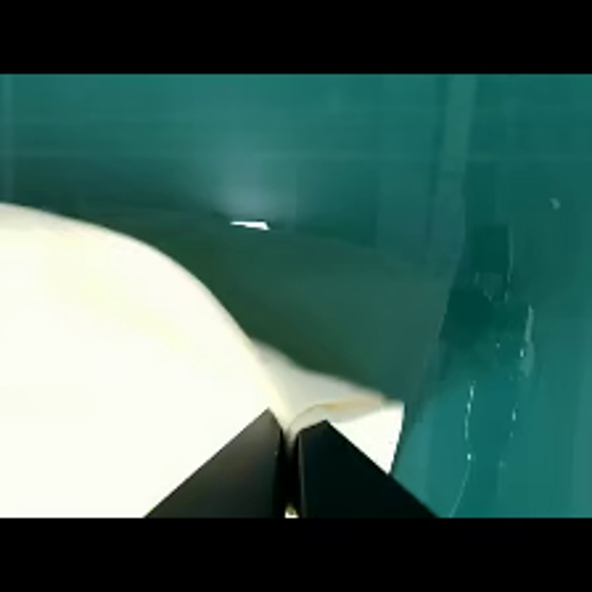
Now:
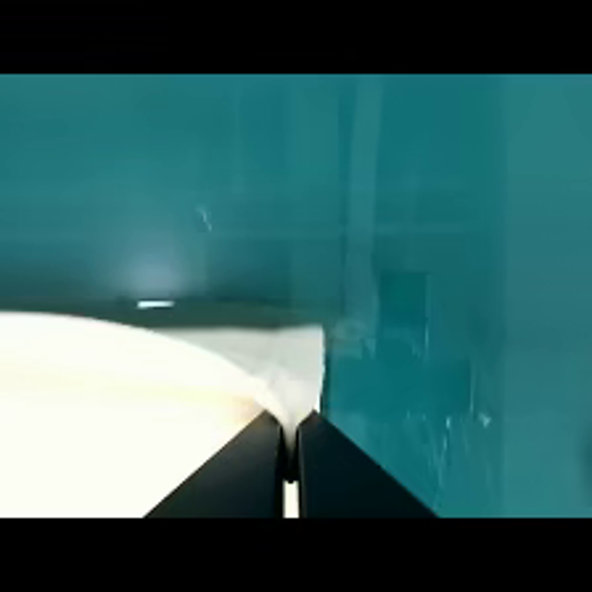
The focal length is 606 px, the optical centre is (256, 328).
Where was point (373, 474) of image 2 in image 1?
on the gripper
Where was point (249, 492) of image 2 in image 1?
on the gripper
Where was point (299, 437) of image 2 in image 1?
on the gripper
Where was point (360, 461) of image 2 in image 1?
on the gripper
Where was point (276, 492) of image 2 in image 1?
on the gripper
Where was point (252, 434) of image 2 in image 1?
on the gripper
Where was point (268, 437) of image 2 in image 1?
on the gripper
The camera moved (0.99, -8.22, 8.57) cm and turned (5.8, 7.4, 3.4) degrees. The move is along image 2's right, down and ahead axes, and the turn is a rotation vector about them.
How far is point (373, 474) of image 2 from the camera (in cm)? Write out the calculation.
Match in image 1: it moves with the camera, so can't triangulate
Depth by eye ~ 12.2 cm
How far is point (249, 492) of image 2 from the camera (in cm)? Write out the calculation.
Match in image 1: it moves with the camera, so can't triangulate
Depth by eye ~ 11.2 cm
